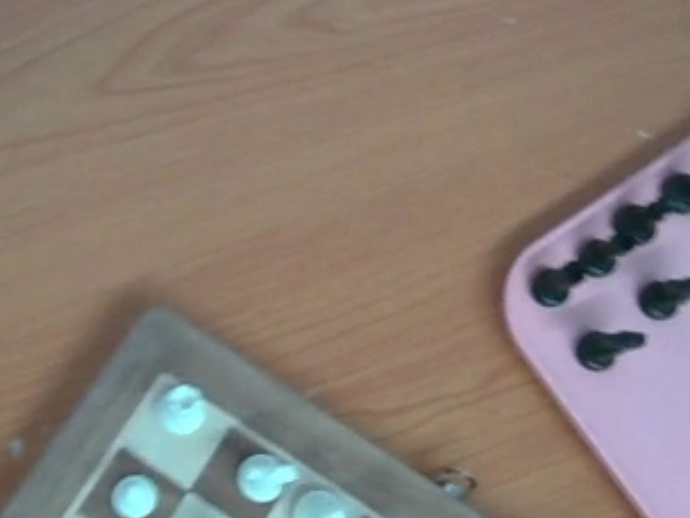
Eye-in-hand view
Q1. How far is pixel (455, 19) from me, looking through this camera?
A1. 45.1 centimeters.

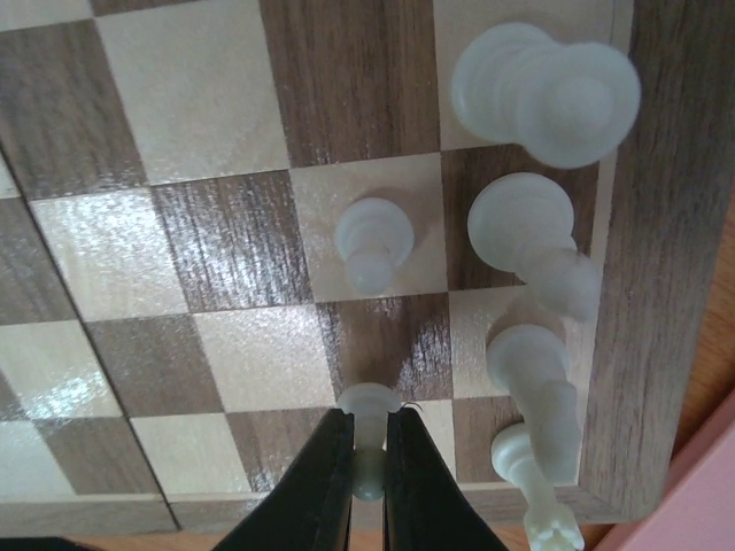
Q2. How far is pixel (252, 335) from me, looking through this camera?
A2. 10.7 centimeters.

